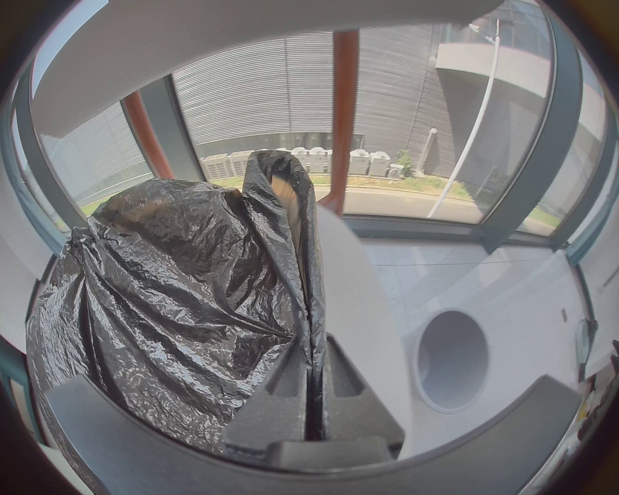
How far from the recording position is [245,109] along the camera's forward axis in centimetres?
40.9

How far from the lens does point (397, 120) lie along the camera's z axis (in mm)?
417

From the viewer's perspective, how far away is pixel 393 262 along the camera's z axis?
2.121 feet

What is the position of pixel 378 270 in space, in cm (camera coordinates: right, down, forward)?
(27.1, 9.1, 62.3)

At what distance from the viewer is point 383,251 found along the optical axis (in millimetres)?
678

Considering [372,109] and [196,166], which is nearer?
[372,109]

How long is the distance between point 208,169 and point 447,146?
3.033 feet

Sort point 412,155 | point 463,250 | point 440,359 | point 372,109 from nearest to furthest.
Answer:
1. point 440,359
2. point 372,109
3. point 412,155
4. point 463,250

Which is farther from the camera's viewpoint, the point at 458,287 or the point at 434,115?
the point at 458,287

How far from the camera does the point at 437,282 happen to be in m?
0.585

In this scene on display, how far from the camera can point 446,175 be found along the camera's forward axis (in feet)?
1.781

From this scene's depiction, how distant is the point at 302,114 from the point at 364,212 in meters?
0.474

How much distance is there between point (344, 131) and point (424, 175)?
1.946 feet

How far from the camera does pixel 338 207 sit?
0.278 metres

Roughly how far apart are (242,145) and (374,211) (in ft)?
1.965

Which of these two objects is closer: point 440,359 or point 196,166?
point 440,359

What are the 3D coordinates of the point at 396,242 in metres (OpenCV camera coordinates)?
(0.394, -0.021, 0.706)

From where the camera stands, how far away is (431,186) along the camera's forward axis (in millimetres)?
593

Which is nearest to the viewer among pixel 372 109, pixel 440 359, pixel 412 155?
pixel 440 359

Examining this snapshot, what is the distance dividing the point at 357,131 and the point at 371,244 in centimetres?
44.8

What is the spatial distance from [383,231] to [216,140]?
74.7 cm

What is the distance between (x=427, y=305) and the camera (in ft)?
1.741

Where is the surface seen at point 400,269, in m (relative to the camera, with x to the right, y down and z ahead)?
(0.371, 0.089, 0.625)
